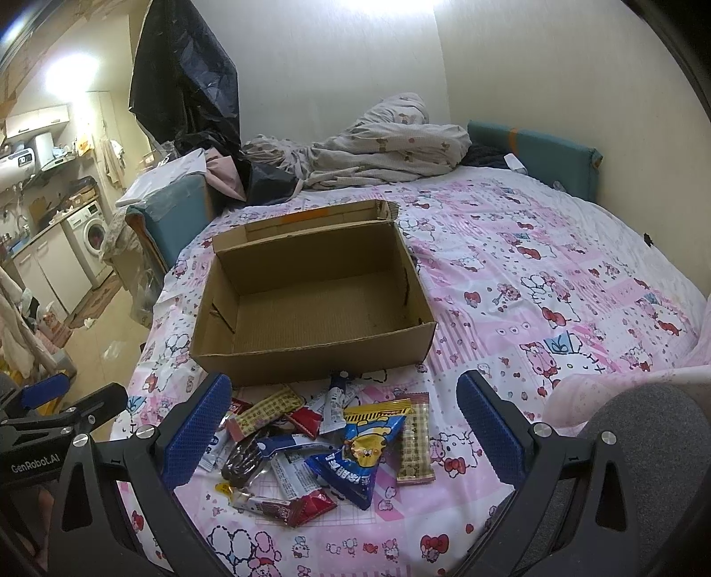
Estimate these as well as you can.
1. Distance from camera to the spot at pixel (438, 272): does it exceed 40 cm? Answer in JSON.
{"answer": true}
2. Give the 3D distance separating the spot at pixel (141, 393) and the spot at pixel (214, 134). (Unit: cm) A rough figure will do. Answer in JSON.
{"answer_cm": 112}
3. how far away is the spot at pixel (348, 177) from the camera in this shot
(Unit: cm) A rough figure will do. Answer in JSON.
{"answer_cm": 103}
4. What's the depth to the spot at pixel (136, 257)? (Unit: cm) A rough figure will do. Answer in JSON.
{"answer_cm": 76}
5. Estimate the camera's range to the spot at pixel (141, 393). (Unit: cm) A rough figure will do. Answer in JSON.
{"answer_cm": 34}
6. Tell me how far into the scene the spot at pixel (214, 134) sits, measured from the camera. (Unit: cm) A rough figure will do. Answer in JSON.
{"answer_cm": 97}
